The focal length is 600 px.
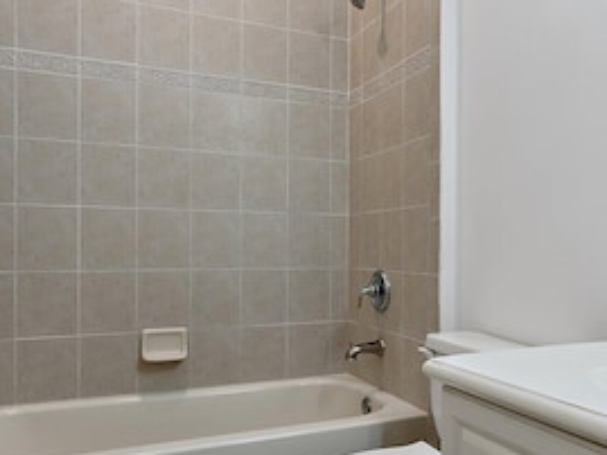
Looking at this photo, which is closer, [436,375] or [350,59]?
[436,375]

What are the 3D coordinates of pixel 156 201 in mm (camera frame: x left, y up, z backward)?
(573, 102, -2628)

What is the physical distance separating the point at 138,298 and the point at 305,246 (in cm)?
73

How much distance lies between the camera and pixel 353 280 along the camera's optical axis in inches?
110

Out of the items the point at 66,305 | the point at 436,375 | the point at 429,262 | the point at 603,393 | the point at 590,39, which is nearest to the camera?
the point at 603,393

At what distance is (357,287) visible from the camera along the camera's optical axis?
9.02ft

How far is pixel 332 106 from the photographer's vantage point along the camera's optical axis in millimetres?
2855

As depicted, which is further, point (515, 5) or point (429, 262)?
point (429, 262)

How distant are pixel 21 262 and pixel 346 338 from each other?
135 cm

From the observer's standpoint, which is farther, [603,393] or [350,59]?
[350,59]

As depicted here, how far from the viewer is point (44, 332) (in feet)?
8.20

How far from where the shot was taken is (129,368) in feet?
8.50

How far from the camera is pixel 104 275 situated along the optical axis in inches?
101

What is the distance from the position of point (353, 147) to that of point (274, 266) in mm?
662

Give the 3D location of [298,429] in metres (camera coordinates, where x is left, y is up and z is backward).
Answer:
(0.00, -0.71, -2.12)

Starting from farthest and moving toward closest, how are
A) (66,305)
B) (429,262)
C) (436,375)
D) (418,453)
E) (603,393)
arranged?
(66,305) > (429,262) > (418,453) > (436,375) > (603,393)

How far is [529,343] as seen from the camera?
1666mm

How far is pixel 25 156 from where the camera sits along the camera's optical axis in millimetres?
2493

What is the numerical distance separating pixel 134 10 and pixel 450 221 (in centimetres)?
156

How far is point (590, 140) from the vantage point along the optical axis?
4.75ft

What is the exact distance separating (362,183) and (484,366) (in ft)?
5.82

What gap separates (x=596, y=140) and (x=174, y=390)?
6.41ft

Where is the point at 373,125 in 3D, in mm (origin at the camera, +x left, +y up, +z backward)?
(-322, 445, -2628)
